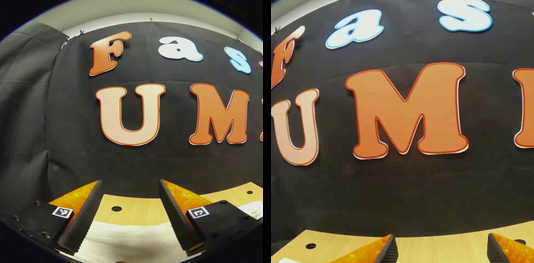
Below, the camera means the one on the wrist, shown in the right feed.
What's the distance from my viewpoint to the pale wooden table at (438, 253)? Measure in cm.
44.4 centimeters from the camera.
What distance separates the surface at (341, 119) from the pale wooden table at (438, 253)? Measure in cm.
Around 63.7 centimeters.
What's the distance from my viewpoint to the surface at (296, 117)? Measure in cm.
About 63.4 centimeters from the camera.
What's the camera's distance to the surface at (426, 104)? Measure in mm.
Around 566 millimeters.
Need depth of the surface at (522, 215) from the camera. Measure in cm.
Its depth is about 52.7 centimeters.
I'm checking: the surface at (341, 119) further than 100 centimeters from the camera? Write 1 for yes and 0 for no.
0
